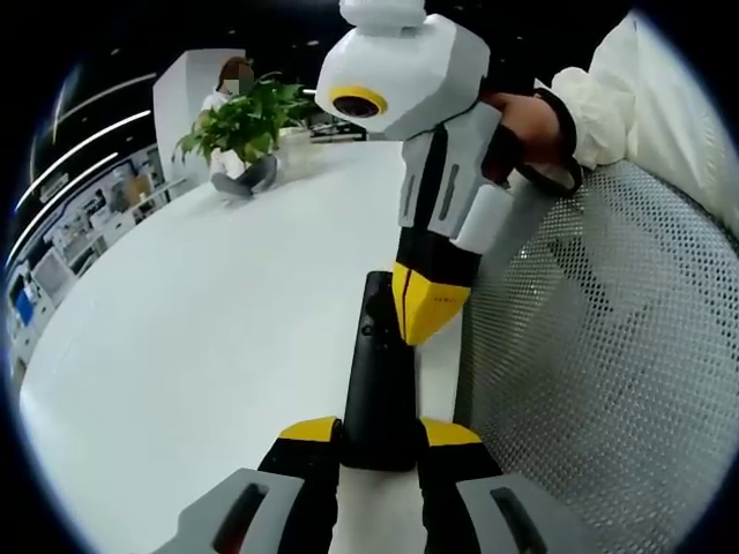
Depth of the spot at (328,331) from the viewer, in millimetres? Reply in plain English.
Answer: The estimated depth of the spot at (328,331) from the camera is 180 millimetres.
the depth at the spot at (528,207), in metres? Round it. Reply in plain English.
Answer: From where the picture was taken, the spot at (528,207) is about 0.17 metres away.
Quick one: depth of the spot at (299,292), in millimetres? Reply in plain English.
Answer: Seen from the camera, the spot at (299,292) lies at a depth of 214 millimetres.
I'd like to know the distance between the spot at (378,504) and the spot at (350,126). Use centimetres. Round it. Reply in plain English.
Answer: The Euclidean distance from the spot at (378,504) to the spot at (350,126) measures 190 centimetres.
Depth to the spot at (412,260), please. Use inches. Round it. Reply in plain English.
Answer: The camera sees the spot at (412,260) at a depth of 5 inches.
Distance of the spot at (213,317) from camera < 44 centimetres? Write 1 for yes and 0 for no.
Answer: 1
